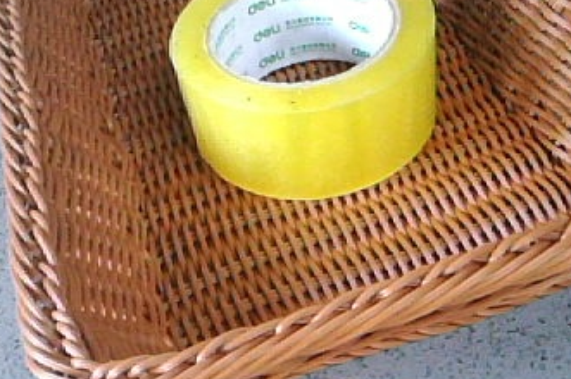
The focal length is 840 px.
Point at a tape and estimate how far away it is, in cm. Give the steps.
Pixel: (332, 135)
Edge pixels: (178, 76), (435, 76)
Size in pixels = 435 - 178 = 257 px
True size ~ 10.4 cm
Distance = focal length * true size / size in pixels = 840 * 10.4 / 257 = 34.0 cm
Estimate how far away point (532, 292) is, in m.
0.309
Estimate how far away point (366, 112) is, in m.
0.322
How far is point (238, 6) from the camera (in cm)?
37.6
